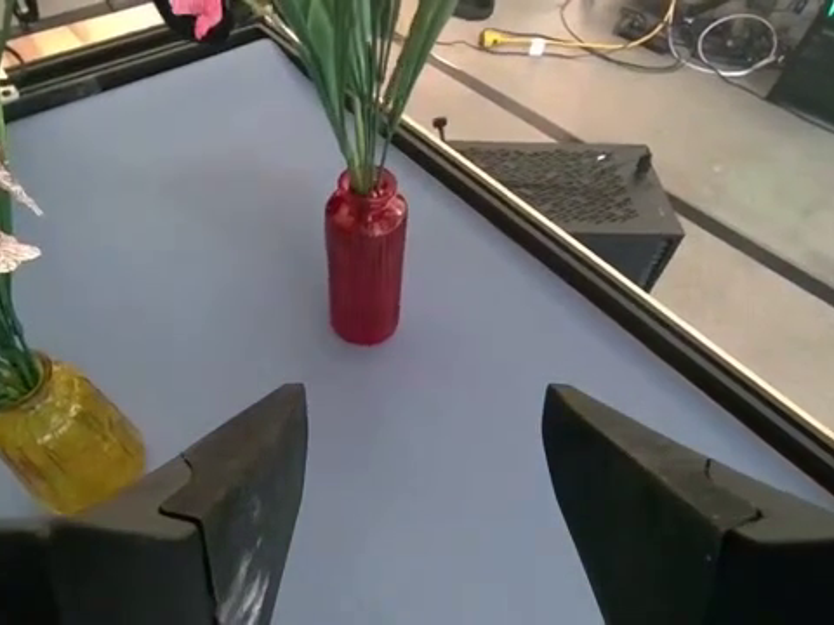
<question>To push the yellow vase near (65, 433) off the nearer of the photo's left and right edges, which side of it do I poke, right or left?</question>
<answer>Right</answer>
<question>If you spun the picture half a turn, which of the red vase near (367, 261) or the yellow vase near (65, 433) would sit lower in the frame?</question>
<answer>The red vase</answer>
